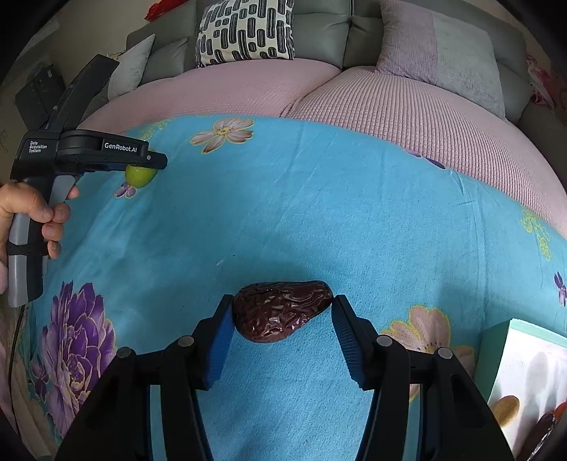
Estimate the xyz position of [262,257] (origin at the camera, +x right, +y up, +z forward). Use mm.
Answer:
(-14, -9, 152)

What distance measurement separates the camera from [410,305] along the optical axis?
4.83 inches

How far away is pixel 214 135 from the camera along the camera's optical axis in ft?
0.802

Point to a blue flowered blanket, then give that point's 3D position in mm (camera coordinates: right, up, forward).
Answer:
(319, 212), at (29, 24, 167)

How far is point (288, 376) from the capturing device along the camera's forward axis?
0.109m

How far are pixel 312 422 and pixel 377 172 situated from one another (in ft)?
0.673

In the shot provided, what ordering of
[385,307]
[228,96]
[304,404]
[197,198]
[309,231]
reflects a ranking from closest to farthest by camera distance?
[304,404] < [385,307] < [309,231] < [197,198] < [228,96]

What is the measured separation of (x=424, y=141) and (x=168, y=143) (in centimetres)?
35.7

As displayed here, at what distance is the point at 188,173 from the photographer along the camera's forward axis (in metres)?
0.212

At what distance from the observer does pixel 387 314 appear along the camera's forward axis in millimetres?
122

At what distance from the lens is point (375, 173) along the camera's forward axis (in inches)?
7.20

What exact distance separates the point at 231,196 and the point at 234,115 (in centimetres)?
16.8

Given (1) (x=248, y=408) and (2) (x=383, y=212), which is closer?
(1) (x=248, y=408)

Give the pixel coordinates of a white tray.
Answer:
[532,369]

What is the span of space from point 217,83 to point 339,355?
0.579m

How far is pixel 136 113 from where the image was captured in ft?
1.472

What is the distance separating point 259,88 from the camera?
1.200 ft

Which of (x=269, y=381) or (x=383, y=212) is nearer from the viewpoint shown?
(x=269, y=381)

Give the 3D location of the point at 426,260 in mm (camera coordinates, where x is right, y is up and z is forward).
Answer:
(108, -12, 137)
